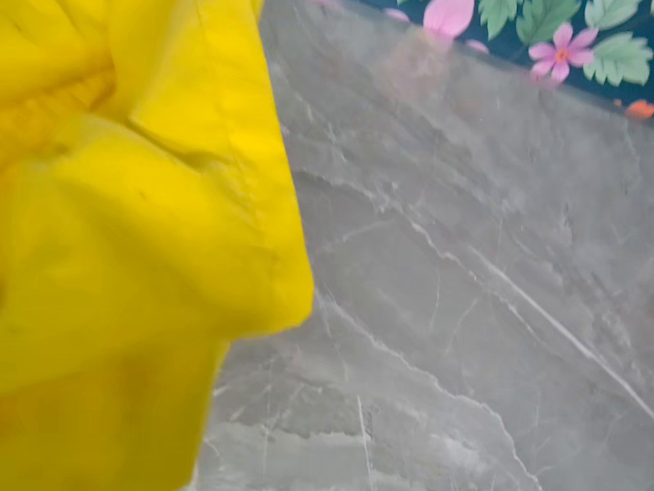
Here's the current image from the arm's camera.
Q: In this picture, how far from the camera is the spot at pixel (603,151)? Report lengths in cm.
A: around 42.3 cm
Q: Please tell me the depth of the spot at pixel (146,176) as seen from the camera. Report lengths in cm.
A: around 13.1 cm
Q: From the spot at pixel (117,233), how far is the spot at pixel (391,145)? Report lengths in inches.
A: around 9.8 in
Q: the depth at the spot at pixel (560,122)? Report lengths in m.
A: around 0.415 m
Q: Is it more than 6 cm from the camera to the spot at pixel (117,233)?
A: yes
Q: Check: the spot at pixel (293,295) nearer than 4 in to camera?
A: no
